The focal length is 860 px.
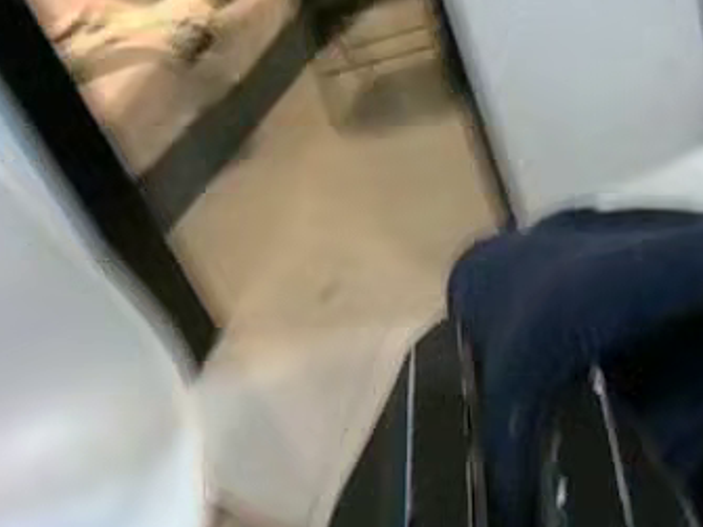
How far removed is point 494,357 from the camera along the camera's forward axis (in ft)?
0.270

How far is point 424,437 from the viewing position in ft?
0.252

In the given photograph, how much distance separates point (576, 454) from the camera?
7.3cm

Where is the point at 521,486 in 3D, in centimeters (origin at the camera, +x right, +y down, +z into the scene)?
(1.5, 2.0, 7.5)

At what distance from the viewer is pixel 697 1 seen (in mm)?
979

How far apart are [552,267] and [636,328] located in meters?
0.011

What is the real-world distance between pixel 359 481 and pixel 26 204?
0.965 metres

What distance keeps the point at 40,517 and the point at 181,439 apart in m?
0.172

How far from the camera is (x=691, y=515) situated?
0.070m

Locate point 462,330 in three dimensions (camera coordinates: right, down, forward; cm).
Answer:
(1.2, 0.7, 8.9)

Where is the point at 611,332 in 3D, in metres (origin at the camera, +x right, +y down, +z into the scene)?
(0.026, 0.007, 0.083)

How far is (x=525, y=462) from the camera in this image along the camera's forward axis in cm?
7.6

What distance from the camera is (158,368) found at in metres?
0.974

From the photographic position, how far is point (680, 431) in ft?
0.313

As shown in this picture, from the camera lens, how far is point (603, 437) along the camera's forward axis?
75 millimetres
